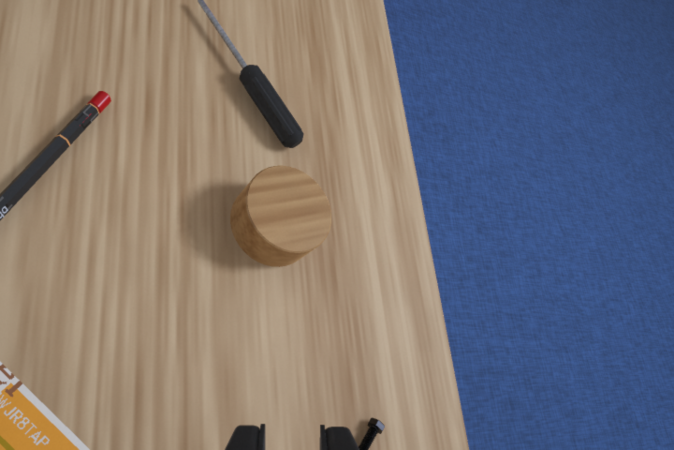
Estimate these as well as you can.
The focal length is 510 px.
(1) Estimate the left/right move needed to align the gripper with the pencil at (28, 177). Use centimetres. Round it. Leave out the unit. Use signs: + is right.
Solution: -12
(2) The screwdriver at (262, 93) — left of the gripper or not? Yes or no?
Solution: Yes.
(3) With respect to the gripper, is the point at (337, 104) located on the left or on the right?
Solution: right
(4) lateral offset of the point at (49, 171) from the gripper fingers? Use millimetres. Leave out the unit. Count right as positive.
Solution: -117
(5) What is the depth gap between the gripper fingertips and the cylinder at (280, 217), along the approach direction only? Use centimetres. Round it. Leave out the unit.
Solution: 16
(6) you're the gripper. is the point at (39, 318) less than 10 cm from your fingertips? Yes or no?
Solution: No.
